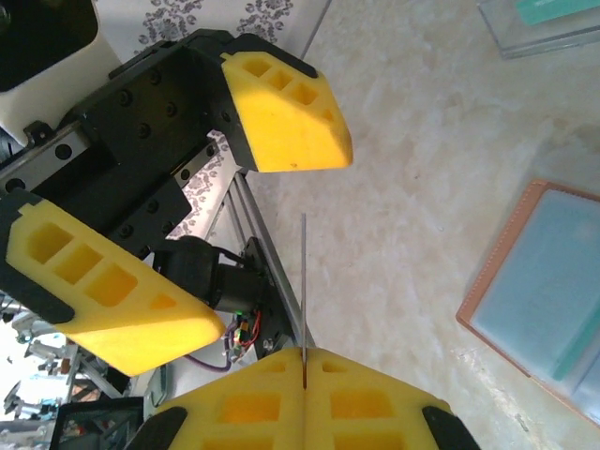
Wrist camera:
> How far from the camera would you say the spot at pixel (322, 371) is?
7.7 centimetres
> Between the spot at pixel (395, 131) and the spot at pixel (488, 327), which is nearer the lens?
the spot at pixel (488, 327)
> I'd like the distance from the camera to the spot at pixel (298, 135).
15.2 centimetres
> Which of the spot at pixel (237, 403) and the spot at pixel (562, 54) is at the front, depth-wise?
the spot at pixel (237, 403)
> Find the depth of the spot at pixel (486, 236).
25.1 centimetres
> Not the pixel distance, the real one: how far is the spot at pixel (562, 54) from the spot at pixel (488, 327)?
18.3 centimetres
